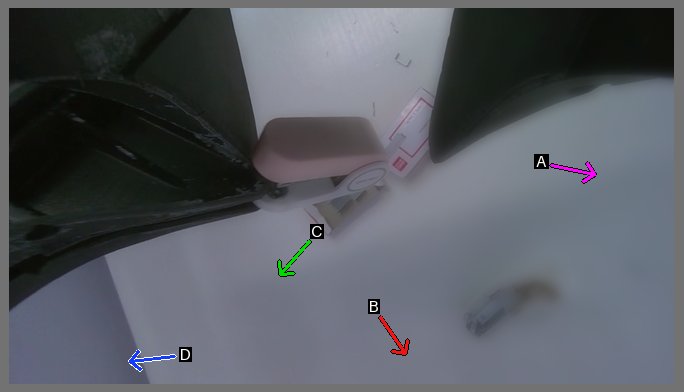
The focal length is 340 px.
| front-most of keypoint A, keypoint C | keypoint A |
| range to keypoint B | 0.33 m |
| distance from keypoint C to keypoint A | 0.30 m |
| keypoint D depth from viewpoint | 0.56 m |
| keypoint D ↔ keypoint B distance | 0.50 m |
